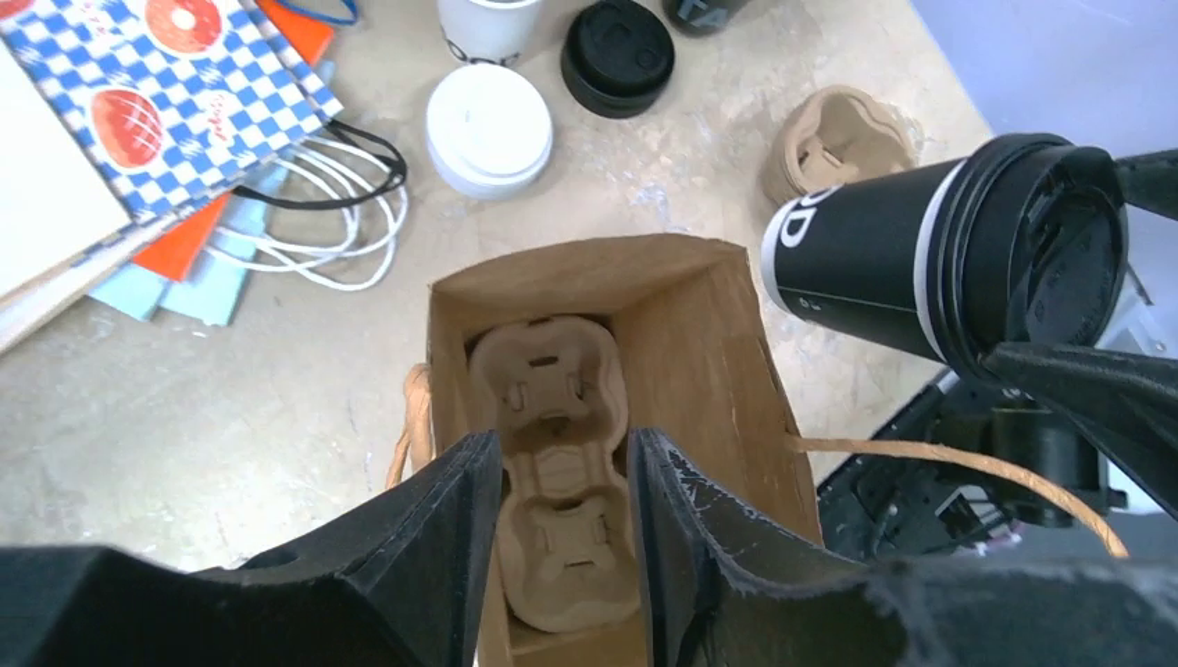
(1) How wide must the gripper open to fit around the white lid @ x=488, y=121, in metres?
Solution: Just about 0.088 m.
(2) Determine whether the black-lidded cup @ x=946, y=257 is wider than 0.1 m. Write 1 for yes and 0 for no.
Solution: 0
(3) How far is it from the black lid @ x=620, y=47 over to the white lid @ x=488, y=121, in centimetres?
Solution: About 12.4 cm apart.
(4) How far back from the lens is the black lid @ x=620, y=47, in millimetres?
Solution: About 458 mm from the camera.
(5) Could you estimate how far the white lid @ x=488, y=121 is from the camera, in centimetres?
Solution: That's 42.0 cm.
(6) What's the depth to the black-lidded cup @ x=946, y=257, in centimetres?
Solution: Maybe 19.0 cm.
